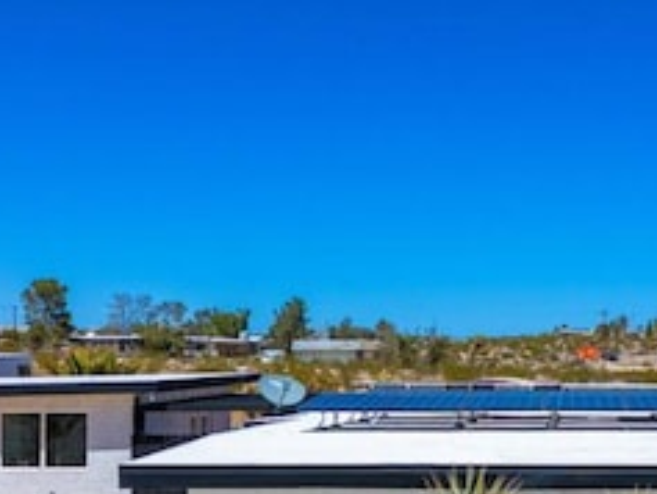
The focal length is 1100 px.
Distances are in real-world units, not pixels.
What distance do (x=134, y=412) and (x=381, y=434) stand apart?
36.6 feet

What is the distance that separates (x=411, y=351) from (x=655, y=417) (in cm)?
4813

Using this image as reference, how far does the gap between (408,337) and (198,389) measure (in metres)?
43.2

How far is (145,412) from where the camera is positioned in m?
22.6

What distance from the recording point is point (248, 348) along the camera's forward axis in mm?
76904

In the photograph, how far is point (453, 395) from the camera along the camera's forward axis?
13.8m

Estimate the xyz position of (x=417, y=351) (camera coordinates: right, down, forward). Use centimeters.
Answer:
(498, 584, 6139)

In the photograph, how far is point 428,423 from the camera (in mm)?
13079

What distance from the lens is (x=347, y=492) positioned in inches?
393

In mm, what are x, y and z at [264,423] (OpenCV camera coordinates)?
(-816, 2343, 14769)

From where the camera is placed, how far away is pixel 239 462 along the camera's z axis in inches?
397

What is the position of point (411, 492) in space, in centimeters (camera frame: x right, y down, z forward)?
(74, 221, 977)

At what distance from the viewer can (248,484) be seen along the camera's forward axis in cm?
993

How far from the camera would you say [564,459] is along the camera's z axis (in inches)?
387

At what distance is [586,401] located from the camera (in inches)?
528
